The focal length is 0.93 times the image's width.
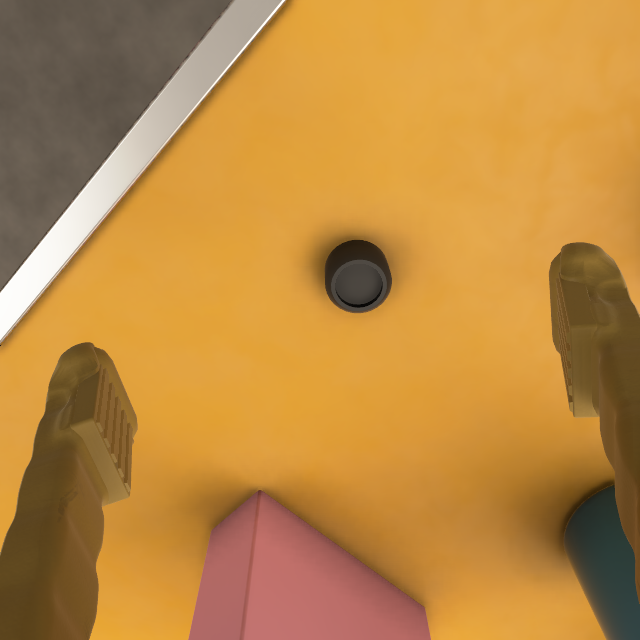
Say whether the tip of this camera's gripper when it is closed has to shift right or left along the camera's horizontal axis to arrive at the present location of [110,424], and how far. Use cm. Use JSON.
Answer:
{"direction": "left", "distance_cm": 5.7}

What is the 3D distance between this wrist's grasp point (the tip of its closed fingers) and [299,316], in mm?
156

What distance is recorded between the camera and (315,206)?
1.001ft

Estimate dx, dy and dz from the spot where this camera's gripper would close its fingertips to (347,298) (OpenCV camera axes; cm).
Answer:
(1.1, -1.8, 13.1)

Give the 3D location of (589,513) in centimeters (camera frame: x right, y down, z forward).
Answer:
(16.9, 12.1, 37.7)

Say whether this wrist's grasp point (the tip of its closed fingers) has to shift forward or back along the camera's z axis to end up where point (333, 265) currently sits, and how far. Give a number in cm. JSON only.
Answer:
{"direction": "forward", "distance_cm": 12.2}

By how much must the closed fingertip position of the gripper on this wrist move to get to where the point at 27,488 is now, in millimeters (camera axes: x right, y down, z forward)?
(-64, 28, -52)

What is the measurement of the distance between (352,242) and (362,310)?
0.036m

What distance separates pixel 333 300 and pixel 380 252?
0.114ft

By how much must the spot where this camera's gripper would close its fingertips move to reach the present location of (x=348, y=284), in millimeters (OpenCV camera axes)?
(11, -24, 128)

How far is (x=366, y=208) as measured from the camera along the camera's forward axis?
0.306 meters

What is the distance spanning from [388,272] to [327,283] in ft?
0.102

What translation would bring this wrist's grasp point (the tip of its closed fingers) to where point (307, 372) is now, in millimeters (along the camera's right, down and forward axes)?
(-10, 24, 171)

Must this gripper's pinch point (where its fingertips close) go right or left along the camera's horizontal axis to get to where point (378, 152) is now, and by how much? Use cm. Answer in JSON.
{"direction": "right", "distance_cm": 2.5}

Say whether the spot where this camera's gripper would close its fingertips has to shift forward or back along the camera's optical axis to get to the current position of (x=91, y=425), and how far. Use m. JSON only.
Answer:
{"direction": "back", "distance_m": 0.035}

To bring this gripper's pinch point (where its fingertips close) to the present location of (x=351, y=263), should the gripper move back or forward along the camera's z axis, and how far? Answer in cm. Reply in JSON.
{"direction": "forward", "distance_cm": 11.9}

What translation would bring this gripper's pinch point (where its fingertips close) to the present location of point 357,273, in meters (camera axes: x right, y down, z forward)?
(0.016, -0.030, 0.125)

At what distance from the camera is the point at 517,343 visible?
34.0 cm

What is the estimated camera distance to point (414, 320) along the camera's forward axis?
1.094 feet

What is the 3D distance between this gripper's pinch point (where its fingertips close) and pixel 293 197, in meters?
0.145
